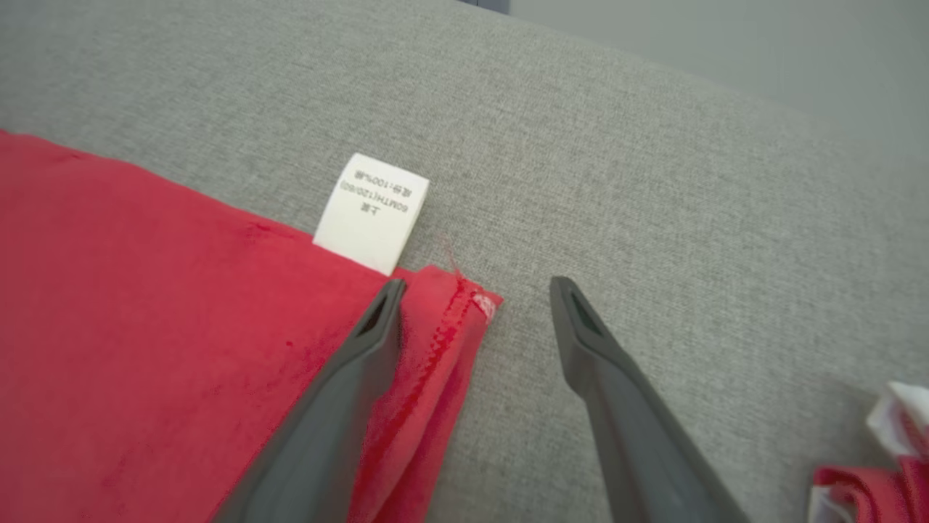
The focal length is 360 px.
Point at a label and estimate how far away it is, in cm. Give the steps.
Location: (379, 193)
Edges: (351, 259), (391, 165)
Size in pixels = √((391 - 351)² + (259 - 165)²) = 102 px
Actual size ≈ 3.3 cm
Distance = focal length × actual size / size in pixels = 360 × 3.3 / 102 = 11.6 cm
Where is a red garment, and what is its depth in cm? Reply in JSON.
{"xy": [182, 309], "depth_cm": 10.1}
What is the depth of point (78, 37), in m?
0.161
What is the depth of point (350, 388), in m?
0.072
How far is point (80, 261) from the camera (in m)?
0.102
